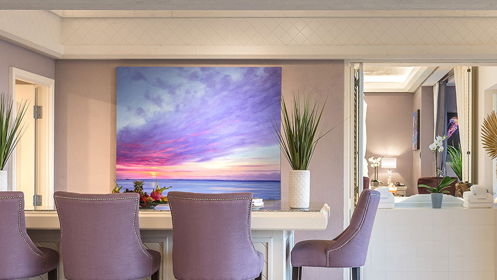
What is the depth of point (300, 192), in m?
4.62
